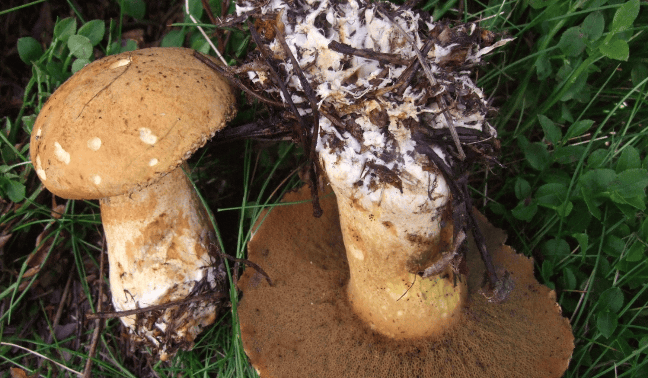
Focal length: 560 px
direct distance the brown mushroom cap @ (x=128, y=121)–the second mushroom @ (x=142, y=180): 0.029 m
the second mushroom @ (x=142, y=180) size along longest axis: 0.153 m
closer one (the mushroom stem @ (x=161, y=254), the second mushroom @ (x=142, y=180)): the second mushroom
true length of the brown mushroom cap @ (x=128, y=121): 0.102 m
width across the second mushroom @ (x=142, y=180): 0.100 m
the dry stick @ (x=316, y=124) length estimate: 0.088 m
